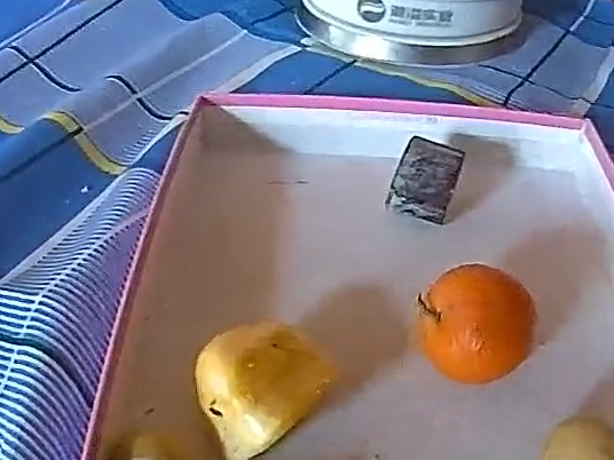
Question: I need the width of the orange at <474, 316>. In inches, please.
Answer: roughly 1.6 inches

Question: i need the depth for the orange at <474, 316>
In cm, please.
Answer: roughly 23.0 centimetres

